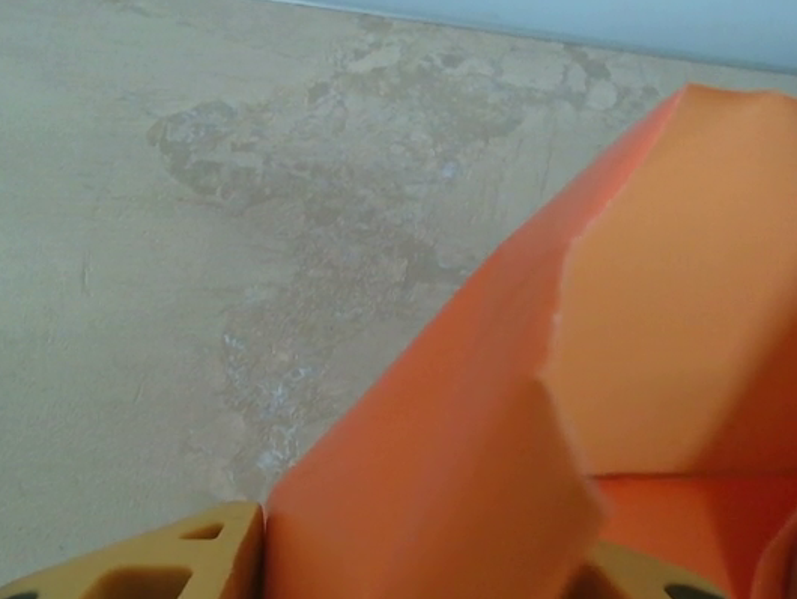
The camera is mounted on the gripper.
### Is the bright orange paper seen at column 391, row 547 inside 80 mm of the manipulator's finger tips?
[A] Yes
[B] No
A

